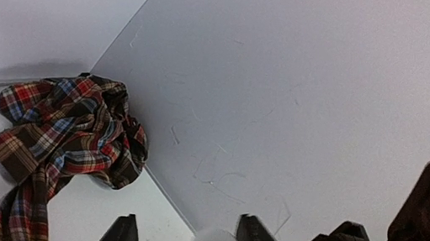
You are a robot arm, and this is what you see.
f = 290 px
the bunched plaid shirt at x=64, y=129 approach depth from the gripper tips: 33 cm
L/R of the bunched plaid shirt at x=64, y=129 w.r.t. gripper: Left
